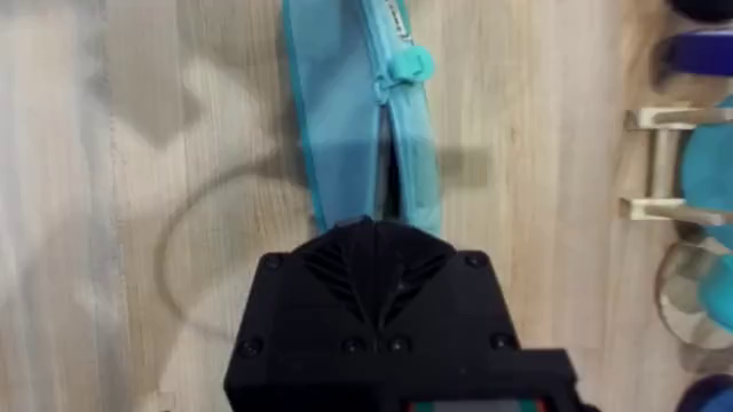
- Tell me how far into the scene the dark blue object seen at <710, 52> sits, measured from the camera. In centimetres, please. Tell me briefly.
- Roughly 26.0 centimetres from the viewpoint.
